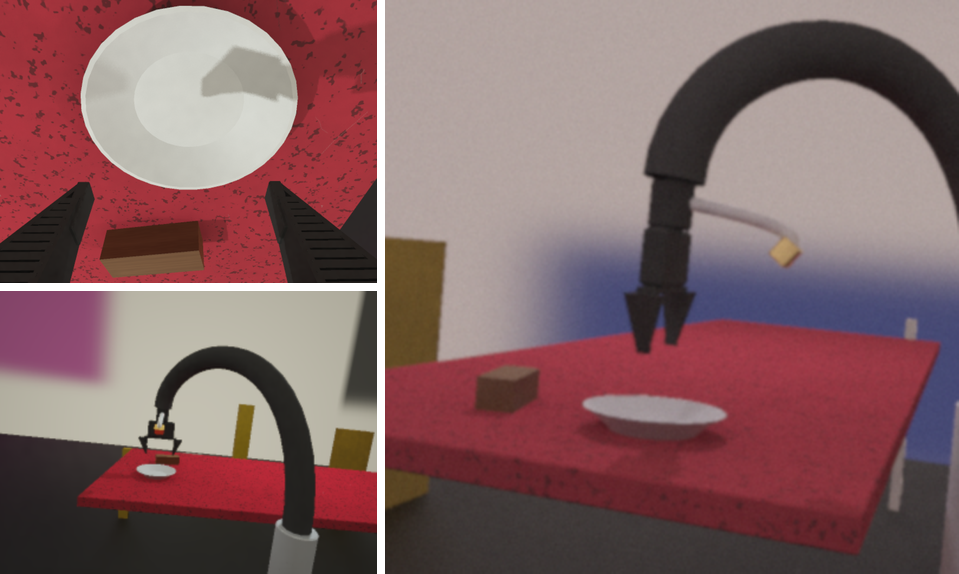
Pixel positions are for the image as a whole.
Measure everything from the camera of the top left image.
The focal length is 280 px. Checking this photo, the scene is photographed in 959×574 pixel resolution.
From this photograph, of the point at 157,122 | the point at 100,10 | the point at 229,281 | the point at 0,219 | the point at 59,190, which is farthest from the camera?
the point at 229,281

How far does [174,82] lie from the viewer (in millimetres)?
192

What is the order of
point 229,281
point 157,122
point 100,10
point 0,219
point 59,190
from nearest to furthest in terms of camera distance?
point 100,10 → point 157,122 → point 59,190 → point 0,219 → point 229,281

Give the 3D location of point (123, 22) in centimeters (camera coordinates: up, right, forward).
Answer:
(7.3, -4.0, 17.0)

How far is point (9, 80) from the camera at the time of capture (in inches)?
7.65

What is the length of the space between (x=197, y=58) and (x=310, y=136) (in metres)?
0.117

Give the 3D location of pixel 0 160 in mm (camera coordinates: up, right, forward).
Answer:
(-16, -165, 243)

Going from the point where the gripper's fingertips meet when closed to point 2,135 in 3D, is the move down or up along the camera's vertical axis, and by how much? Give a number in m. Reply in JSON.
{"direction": "up", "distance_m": 0.031}

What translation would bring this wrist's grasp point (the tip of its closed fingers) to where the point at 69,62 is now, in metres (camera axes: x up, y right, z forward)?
(0.079, -0.076, 0.041)

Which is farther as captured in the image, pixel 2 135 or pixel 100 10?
pixel 2 135

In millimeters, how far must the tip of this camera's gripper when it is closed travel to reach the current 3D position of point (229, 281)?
311

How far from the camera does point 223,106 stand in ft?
0.671

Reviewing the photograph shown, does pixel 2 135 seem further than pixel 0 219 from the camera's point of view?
No

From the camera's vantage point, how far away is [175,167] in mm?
231

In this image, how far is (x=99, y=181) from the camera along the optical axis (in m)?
0.261

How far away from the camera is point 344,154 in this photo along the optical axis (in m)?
0.240

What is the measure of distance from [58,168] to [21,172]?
36 mm

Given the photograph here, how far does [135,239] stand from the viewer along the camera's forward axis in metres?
0.297

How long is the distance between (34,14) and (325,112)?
0.212 m

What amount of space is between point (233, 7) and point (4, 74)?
16.1 cm

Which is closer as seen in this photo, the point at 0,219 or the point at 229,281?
the point at 0,219

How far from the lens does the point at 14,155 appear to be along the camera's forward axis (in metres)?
0.240

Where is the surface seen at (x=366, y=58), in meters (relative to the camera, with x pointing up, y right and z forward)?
(0.056, 0.119, 0.185)

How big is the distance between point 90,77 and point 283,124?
0.433 feet

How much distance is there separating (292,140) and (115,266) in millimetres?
222

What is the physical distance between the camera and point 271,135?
0.667ft

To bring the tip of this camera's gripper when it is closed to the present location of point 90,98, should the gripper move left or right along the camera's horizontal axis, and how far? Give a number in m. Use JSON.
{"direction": "left", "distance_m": 0.060}
